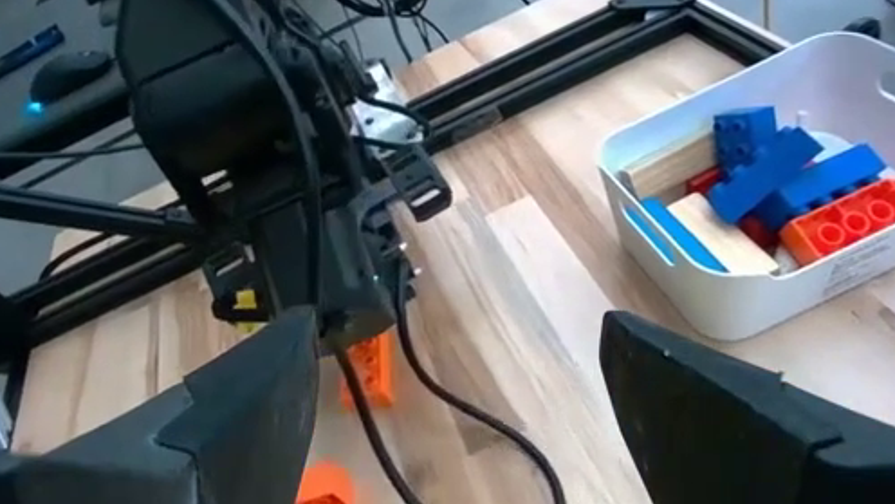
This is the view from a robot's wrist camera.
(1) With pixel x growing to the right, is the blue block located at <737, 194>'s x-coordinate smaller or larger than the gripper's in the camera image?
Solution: larger
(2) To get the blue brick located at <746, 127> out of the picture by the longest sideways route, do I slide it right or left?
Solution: left
